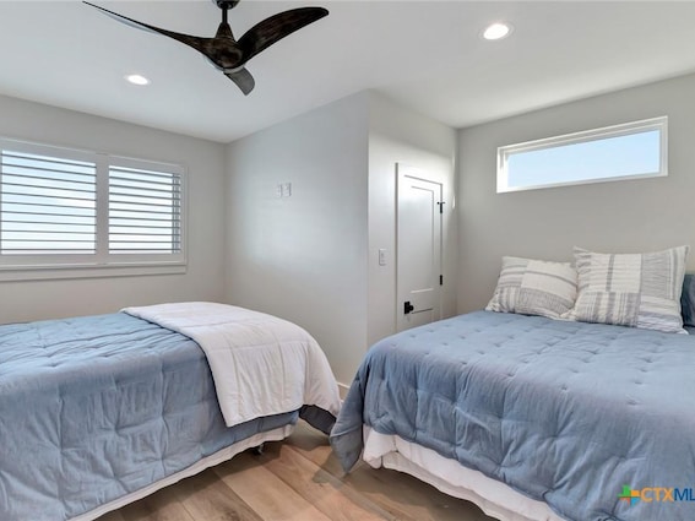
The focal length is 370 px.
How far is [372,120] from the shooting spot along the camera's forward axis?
2.82 m

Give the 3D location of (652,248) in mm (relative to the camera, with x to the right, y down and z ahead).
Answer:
(2211, -89, 2760)

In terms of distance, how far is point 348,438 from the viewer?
1.96 metres

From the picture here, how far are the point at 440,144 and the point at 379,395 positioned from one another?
2574 millimetres

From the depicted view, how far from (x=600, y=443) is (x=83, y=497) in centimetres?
195

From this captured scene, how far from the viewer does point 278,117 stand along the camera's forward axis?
340 centimetres

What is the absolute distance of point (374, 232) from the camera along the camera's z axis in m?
2.85

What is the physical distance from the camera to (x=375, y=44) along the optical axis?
2195mm

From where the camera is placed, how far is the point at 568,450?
1.35m

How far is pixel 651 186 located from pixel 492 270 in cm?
132

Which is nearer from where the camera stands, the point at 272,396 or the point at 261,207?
the point at 272,396

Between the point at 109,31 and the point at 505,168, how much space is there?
3.27 meters

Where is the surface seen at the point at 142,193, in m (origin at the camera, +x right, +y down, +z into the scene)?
(-2.09, -0.69, 3.64)

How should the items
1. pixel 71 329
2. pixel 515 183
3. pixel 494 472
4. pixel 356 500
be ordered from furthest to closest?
pixel 515 183
pixel 71 329
pixel 356 500
pixel 494 472

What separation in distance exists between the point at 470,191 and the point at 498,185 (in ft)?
0.91

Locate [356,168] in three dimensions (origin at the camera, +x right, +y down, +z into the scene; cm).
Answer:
(6, -72, 286)

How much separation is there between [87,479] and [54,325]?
123 cm

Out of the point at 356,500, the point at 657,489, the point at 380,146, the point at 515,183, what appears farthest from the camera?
the point at 515,183

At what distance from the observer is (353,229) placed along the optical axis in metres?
2.89

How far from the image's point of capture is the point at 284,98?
2.96m

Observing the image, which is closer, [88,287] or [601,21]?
[601,21]

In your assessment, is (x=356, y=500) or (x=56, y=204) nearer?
(x=356, y=500)

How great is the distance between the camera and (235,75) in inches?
76.0
